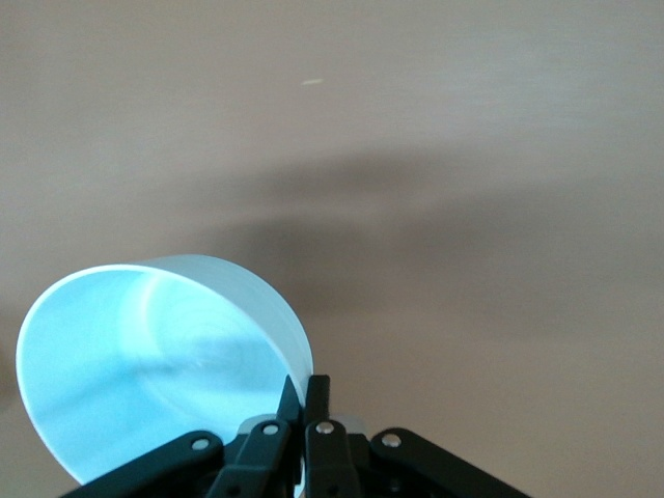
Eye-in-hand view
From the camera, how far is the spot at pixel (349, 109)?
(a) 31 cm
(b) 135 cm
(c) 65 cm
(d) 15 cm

a

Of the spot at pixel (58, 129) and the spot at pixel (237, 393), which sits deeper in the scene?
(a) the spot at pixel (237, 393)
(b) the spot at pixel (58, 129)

b

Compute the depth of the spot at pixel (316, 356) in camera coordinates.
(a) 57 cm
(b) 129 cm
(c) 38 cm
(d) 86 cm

c

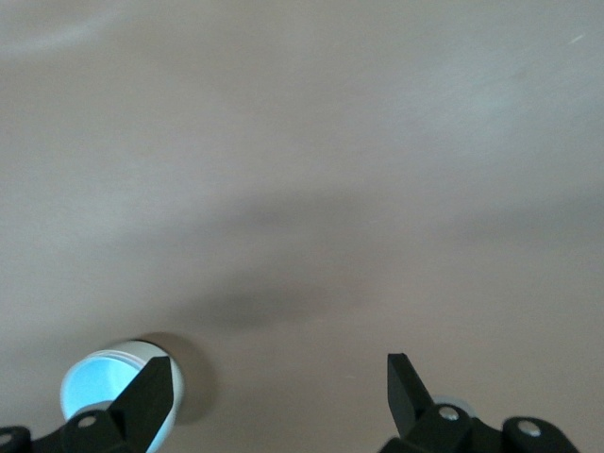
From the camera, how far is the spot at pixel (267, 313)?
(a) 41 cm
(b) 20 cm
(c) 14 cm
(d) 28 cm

a

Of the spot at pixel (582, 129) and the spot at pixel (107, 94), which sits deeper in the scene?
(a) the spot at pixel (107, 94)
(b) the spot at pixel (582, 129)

a

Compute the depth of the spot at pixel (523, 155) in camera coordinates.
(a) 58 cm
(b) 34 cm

b

